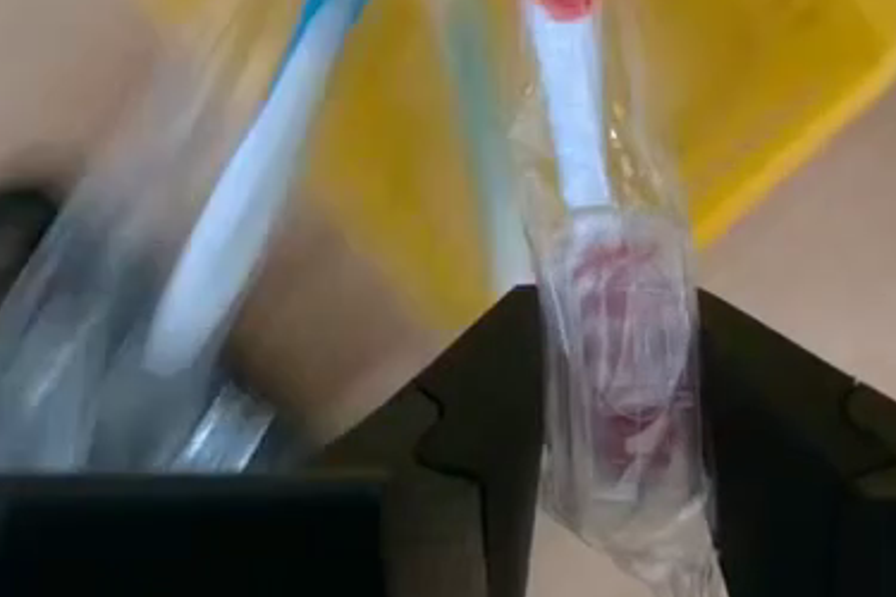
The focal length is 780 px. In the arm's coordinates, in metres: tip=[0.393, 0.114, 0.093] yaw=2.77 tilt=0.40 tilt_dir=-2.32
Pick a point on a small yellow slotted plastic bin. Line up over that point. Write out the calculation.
Small yellow slotted plastic bin: at (777, 51)
Going straight down, the gripper lands at: (612, 327)
Error right in the picture: about 0.058 m
Error up in the picture: about 0.055 m
Picture right, in the arm's axes = (cos(yaw), sin(yaw)) = (cos(2.77), sin(2.77)) = (-0.932, 0.363)
Picture up, in the arm's axes = (-sin(yaw), cos(yaw)) = (-0.363, -0.932)
Move = error right * picture right + error up * picture up = 0.058 * (-0.932, 0.363) + 0.055 * (-0.363, -0.932) = (-0.074, -0.030) m
Target = tip + move = (0.393, 0.114) + (-0.074, -0.030) = (0.319, 0.084) m
Distance to move = sqrt((-0.074)^2 + (-0.030)^2) = 0.080 m
Lined up before the move (within 0.02 m)? 0.080 >= 0.02, so no
